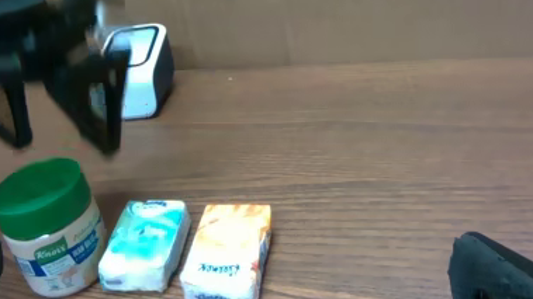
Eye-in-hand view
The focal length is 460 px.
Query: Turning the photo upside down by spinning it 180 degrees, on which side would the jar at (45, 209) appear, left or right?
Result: Right.
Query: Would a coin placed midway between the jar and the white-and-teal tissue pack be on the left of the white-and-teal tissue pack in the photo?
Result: Yes.
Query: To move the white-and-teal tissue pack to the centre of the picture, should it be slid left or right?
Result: Right.
